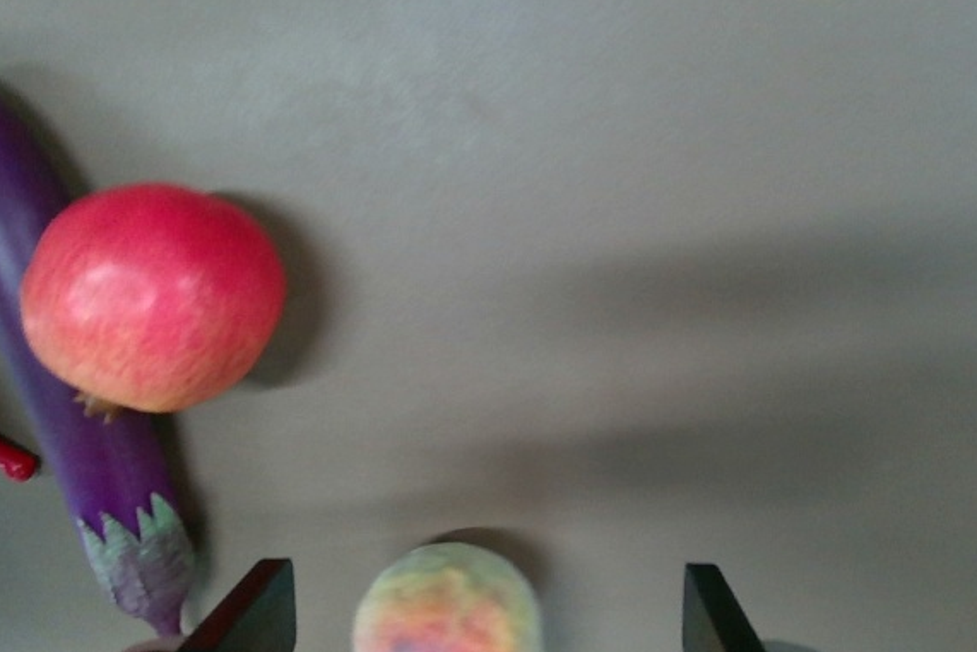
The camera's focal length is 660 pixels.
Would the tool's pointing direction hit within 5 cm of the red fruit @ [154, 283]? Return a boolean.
False

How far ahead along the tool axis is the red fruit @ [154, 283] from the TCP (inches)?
1.7

